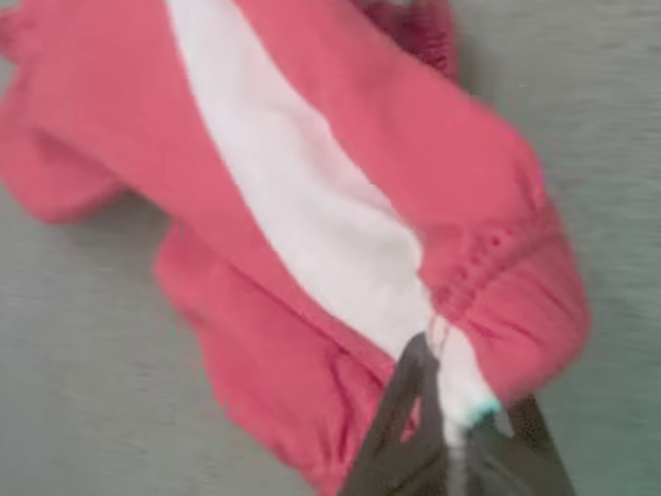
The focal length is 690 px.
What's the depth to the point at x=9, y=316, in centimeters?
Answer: ~33.9cm
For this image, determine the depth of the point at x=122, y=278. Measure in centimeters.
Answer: ~28.4cm
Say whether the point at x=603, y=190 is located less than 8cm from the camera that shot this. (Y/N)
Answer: N
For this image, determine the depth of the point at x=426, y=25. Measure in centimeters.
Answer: ~19.2cm
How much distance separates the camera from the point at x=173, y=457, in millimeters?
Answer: ~257mm
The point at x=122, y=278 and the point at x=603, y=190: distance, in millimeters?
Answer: ~192mm
